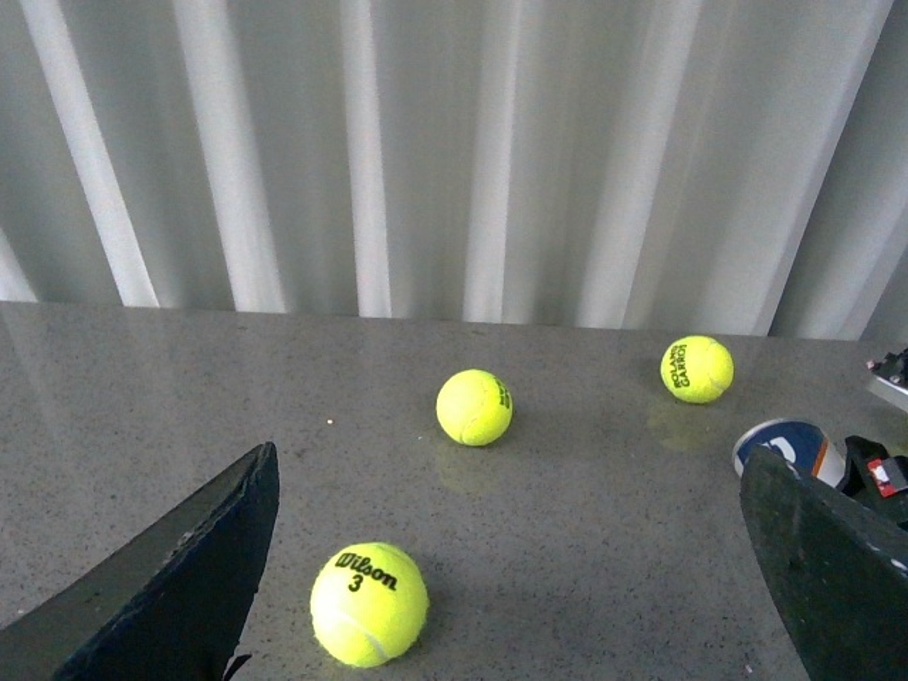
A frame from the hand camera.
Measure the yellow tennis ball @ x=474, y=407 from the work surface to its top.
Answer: 0.063 meters
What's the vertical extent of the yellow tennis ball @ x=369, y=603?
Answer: 0.065 meters
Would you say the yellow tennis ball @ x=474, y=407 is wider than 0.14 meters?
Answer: no
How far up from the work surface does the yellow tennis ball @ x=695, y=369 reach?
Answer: 0.064 meters
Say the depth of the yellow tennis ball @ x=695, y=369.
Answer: 0.556 meters
